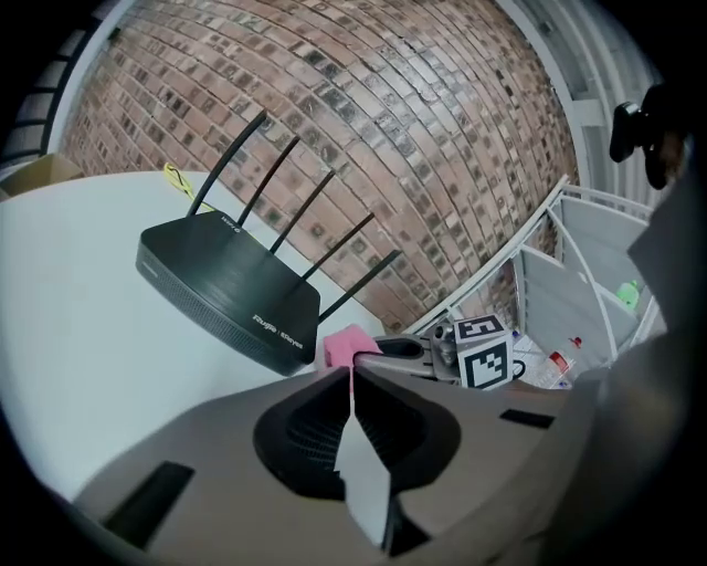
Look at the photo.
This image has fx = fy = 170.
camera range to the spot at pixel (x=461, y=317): 58.6 cm
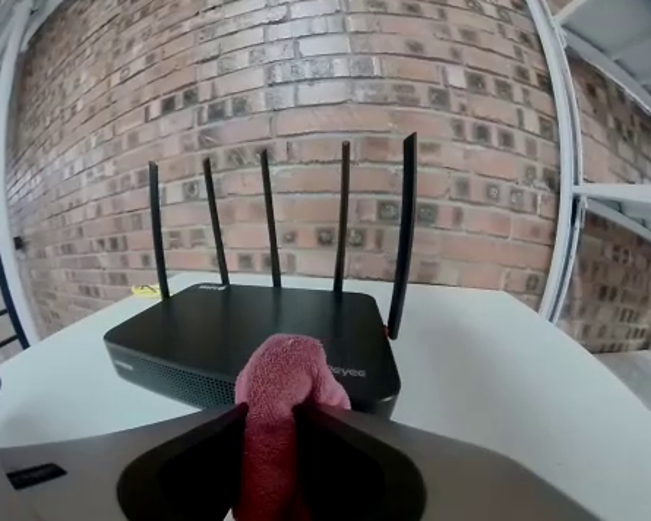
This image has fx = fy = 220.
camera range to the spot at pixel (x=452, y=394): 17.1 cm
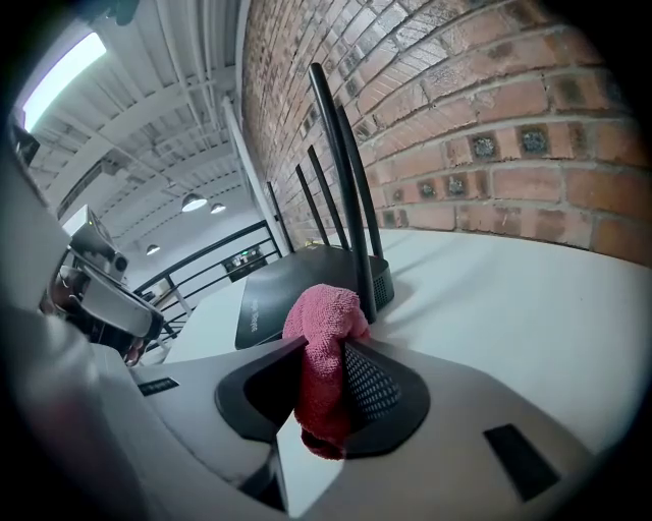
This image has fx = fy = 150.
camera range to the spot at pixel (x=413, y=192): 30.5 cm
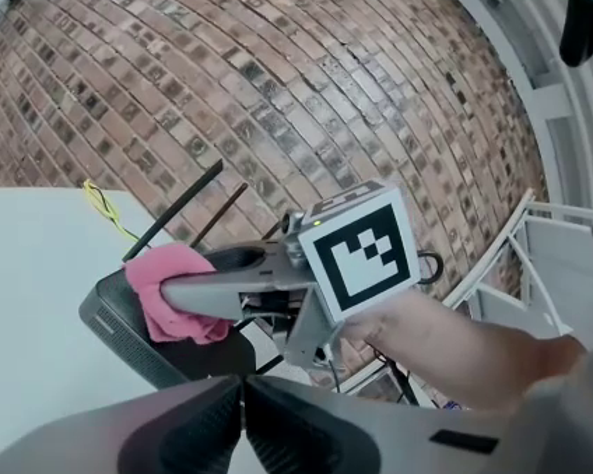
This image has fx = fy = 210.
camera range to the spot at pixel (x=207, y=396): 6.5 cm
